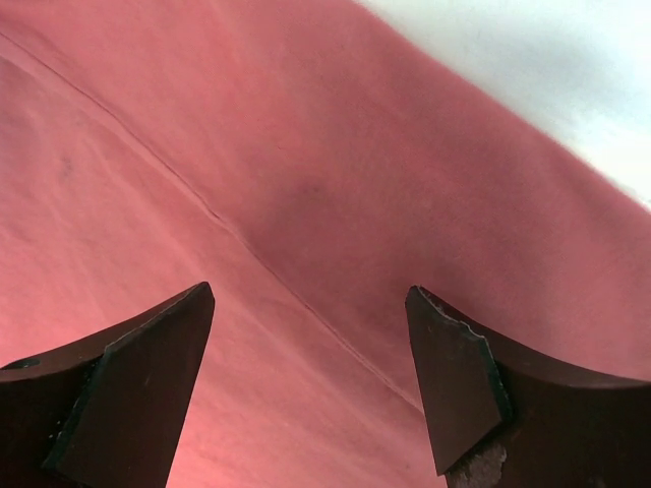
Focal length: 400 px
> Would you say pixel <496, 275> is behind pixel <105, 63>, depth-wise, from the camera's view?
nope
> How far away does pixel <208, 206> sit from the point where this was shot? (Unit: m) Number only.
0.180
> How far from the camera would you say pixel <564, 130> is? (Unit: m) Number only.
0.121
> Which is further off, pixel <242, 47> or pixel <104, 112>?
pixel <104, 112>
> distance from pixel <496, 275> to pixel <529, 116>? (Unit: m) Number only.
0.053
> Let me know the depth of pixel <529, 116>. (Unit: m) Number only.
0.123
